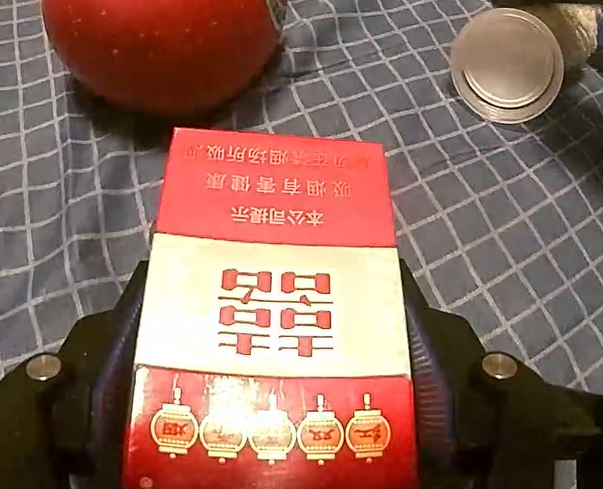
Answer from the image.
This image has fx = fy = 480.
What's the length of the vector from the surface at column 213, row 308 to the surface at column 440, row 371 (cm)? 4.3 centimeters
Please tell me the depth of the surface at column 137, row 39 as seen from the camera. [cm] Estimated at 11.5 centimeters.
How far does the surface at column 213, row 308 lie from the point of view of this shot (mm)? 88 millimeters, roughly.
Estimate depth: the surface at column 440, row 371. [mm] Approximately 82 millimeters.
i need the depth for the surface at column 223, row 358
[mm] The camera is 85 millimeters from the surface at column 223, row 358.
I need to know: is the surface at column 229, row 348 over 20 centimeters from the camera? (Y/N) N
